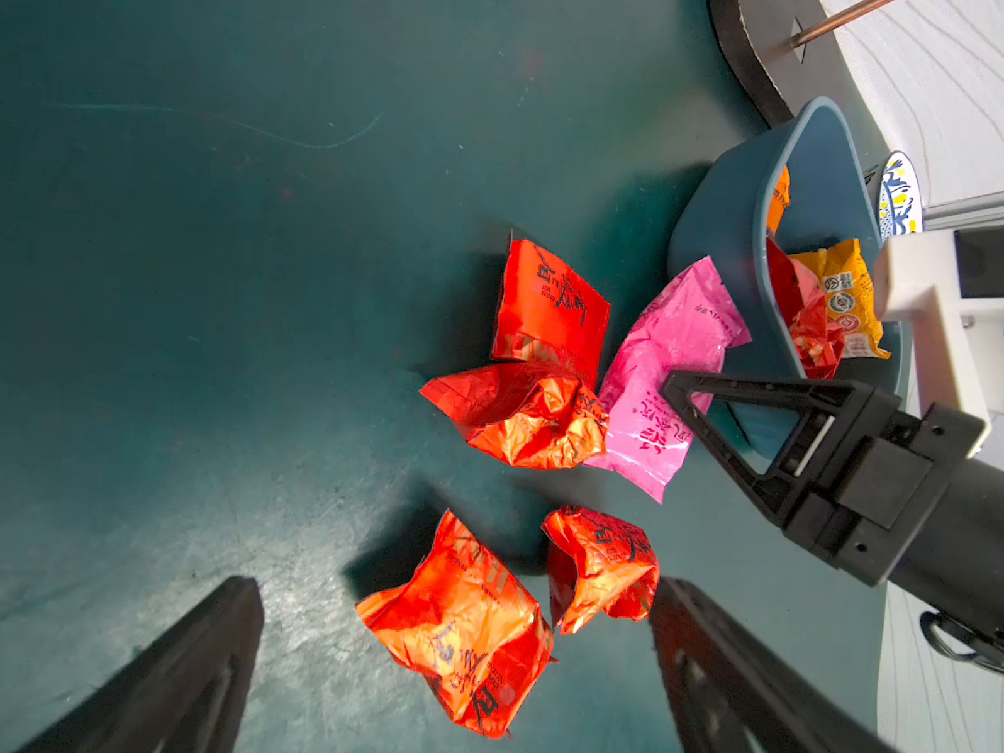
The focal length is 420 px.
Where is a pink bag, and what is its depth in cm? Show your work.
Pixel: (684, 331)
Edge pixels: (615, 470), (720, 279)
Size in pixels = sqrt((720 - 615)^2 + (470 - 279)^2) = 218 px
True size ≈ 11.1 cm
Distance = focal length * true size / size in pixels = 420 * 11.1 / 218 = 21.4 cm
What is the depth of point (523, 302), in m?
0.197
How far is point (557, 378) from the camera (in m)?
0.170
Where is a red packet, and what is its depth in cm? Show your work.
Pixel: (462, 627)
Edge pixels: (413, 577), (528, 692)
Size in pixels = sqrt((528 - 413)^2 + (692 - 577)^2) = 163 px
True size ≈ 6.7 cm
Distance = focal length * true size / size in pixels = 420 * 6.7 / 163 = 17.3 cm
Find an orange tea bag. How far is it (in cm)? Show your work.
Pixel: (600, 552)
Edge pixels: (547, 572), (657, 560)
Size in pixels = sqrt((657 - 547)^2 + (572 - 560)^2) = 111 px
True size ≈ 5.3 cm
Distance = focal length * true size / size in pixels = 420 * 5.3 / 111 = 20.1 cm
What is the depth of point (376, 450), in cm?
18.4
